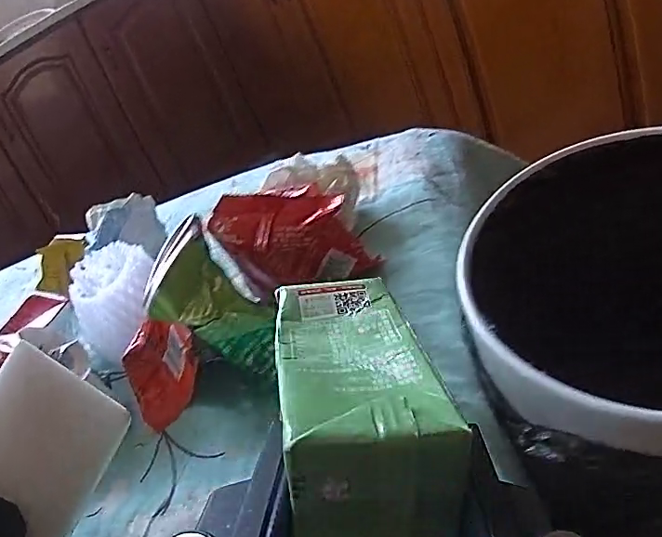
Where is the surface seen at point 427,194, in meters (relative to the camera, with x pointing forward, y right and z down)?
(0.348, 0.059, -0.046)

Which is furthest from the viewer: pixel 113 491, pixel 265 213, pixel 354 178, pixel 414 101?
pixel 414 101

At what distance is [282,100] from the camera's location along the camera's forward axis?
1504mm

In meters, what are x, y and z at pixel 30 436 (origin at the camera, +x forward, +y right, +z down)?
(0.178, -0.108, 0.058)

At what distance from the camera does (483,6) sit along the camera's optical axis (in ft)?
2.52

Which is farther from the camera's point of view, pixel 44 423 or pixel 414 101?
pixel 414 101

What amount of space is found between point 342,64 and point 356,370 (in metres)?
1.16

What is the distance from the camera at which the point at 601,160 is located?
286 millimetres

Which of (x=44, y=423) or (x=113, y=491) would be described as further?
(x=113, y=491)

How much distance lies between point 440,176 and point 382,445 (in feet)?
0.98

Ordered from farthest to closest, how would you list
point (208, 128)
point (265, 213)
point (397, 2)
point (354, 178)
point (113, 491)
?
point (208, 128)
point (397, 2)
point (354, 178)
point (265, 213)
point (113, 491)

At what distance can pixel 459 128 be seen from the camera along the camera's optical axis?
39.37 inches

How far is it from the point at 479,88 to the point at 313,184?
655mm

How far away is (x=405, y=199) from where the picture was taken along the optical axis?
0.35 metres

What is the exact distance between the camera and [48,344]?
0.995 ft

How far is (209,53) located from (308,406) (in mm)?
1649

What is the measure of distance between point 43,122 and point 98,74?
20.1cm

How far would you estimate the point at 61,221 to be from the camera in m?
1.53

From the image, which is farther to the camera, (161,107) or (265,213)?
(161,107)

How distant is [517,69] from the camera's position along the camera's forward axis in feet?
2.62

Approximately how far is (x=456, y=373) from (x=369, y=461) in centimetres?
14.1

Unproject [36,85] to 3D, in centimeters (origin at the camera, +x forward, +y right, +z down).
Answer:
(137.9, -81.6, -50.8)

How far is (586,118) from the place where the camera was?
74.5 cm
